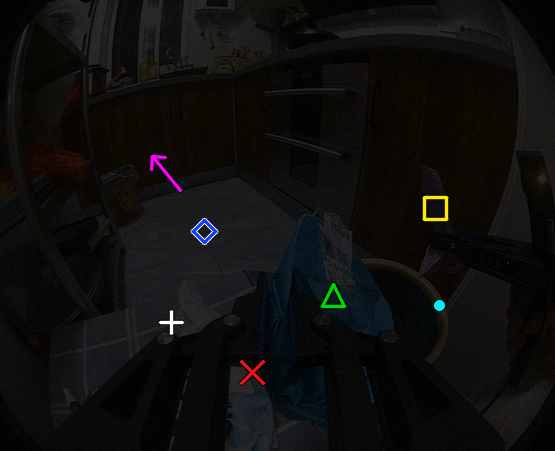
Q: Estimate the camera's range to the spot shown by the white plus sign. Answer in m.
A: 0.328
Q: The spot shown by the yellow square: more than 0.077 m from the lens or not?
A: yes
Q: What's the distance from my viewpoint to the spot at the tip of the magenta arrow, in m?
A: 1.198
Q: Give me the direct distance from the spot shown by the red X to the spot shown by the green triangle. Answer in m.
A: 0.230
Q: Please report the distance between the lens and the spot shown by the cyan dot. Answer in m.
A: 0.302
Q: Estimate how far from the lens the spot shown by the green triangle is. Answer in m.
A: 0.124
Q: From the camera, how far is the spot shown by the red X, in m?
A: 0.260
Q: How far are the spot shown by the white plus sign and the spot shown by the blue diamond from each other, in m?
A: 0.704
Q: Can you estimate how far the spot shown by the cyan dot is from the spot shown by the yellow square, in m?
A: 0.249
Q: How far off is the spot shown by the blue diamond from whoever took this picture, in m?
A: 0.997
